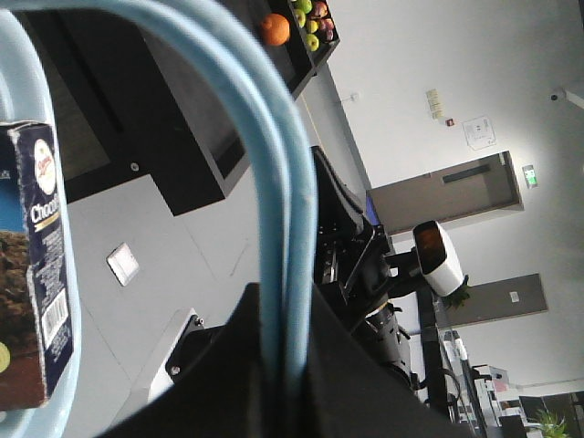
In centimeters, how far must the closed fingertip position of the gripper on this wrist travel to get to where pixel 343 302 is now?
24.6

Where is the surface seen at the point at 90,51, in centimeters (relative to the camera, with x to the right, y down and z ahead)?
(-26.0, -20.2, 62.0)

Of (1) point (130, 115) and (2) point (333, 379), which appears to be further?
(1) point (130, 115)

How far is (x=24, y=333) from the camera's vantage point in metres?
0.192

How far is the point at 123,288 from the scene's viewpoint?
1480mm

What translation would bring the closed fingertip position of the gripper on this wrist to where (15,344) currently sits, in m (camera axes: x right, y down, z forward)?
(-0.114, 0.032, 0.074)

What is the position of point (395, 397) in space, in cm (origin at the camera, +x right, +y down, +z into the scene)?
(1.7, 3.0, 6.8)

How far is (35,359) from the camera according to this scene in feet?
0.632

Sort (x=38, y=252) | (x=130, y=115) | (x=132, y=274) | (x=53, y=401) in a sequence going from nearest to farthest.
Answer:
(x=38, y=252) → (x=53, y=401) → (x=130, y=115) → (x=132, y=274)

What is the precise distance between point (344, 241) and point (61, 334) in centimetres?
23.8

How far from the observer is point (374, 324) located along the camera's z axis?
1.304ft

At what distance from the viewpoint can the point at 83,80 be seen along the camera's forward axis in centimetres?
65.9

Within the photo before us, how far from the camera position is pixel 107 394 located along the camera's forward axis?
1.294 metres

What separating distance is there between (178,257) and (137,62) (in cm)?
128.2

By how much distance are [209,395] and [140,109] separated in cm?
62.5

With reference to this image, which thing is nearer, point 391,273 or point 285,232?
point 285,232

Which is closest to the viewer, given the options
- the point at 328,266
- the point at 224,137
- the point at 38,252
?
the point at 38,252

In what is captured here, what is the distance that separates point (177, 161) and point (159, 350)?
0.265 meters

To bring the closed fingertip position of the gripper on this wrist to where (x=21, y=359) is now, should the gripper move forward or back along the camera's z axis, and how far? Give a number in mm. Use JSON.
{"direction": "forward", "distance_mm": 75}

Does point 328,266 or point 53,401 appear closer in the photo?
point 53,401

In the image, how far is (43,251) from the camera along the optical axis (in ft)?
0.612

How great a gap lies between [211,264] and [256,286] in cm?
196.1

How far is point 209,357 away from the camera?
8.0 cm

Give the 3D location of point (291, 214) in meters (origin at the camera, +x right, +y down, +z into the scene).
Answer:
(0.002, 0.003, 0.082)

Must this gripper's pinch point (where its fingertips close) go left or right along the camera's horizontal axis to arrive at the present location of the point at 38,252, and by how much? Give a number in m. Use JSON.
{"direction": "left", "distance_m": 0.099}

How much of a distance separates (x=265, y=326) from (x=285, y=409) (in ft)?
0.049

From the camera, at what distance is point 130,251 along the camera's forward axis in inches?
61.55
